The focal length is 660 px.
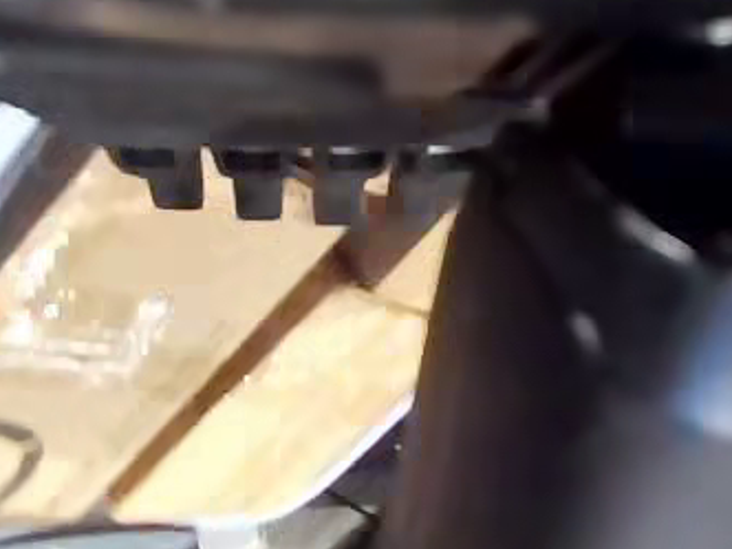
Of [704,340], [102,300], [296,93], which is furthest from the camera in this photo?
[102,300]

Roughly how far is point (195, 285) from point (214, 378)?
0.277ft

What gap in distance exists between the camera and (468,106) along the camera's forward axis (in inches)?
2.60

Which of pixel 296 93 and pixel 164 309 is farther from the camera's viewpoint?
pixel 164 309

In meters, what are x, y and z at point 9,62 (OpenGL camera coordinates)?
(-0.031, 0.019, -0.055)

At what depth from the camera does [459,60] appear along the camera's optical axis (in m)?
0.057

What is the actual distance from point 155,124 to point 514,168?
0.046m

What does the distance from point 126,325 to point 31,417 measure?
0.241ft

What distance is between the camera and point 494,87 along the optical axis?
61 mm

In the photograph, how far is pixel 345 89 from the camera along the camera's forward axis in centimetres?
6.3

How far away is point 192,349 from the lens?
36.9 centimetres

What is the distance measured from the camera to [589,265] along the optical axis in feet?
0.155

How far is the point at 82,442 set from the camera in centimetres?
37.4

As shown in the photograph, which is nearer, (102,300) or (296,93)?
(296,93)

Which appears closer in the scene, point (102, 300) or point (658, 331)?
point (658, 331)

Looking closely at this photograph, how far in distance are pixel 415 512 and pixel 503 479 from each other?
0.015 meters

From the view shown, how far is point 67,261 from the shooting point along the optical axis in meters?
0.277

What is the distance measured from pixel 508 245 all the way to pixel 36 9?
4.2 cm

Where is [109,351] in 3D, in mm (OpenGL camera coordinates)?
(-134, -41, -334)

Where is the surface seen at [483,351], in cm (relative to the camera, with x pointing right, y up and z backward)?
(1.0, -0.6, -5.7)

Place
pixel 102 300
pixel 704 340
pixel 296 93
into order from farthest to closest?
pixel 102 300 → pixel 296 93 → pixel 704 340

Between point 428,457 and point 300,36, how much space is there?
4.0 cm

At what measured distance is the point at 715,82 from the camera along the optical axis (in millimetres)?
51
